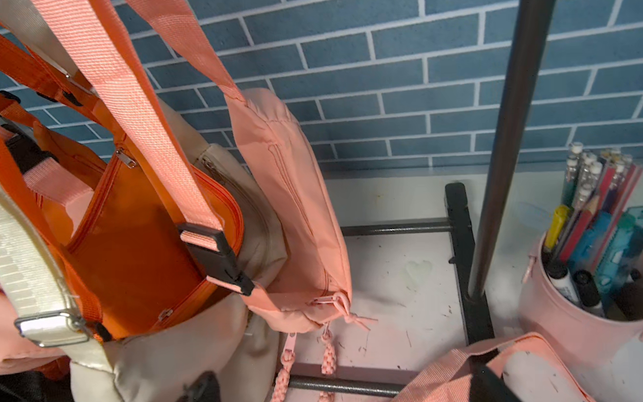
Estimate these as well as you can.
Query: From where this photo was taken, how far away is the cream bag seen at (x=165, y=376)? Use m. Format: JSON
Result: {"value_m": 0.232}
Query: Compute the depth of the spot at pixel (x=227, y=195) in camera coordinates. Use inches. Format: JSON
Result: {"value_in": 14.3}
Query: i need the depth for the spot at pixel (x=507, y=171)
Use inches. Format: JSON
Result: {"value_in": 8.2}
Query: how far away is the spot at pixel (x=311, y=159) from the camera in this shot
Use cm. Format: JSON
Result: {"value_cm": 31.9}
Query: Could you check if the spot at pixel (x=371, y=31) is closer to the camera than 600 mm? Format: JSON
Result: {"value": true}
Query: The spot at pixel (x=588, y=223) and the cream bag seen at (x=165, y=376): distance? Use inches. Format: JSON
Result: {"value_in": 12.7}
